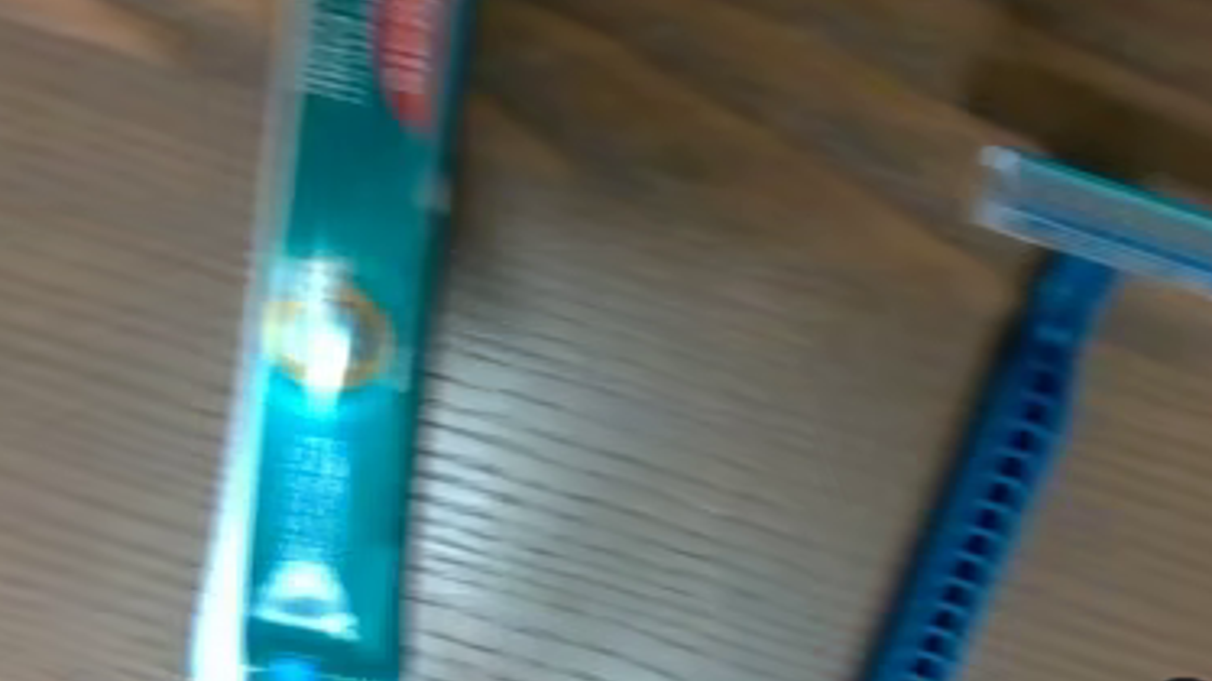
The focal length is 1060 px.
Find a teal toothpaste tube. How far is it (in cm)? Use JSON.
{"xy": [299, 598], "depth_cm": 16.1}
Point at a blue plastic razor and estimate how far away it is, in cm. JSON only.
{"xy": [1113, 231], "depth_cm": 13.8}
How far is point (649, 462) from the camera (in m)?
0.166
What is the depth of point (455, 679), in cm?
17.8
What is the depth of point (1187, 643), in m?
0.174
